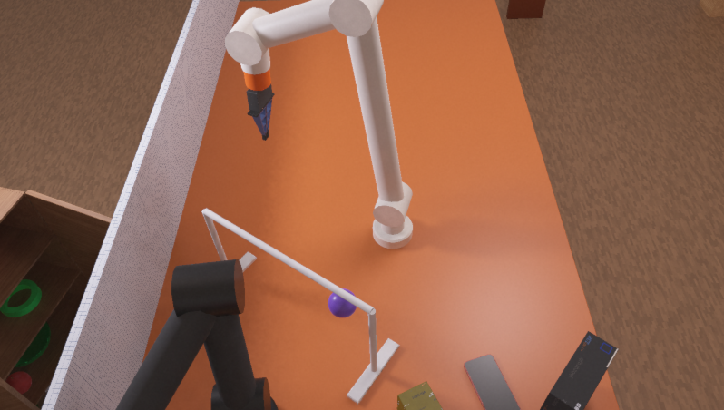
The ball at pixel <341, 306> is how far from the camera (millimeters)? Answer: about 1057 mm
Does the box at pixel <577, 382> appear closer to the camera than the point at <680, 210> in this picture? (yes/no) Answer: yes
How far is the point at <221, 377> from me, looking through this camera (millimeters)? Answer: about 988 mm
Estimate depth: the phone at pixel <493, 390>. Answer in millimeters. Answer: about 1178 mm
Depth reading at the point at <385, 86> (millimeters)? Answer: about 1108 mm
What distance separates the point at <201, 330> from the camera (millimeters)? Answer: about 893 mm
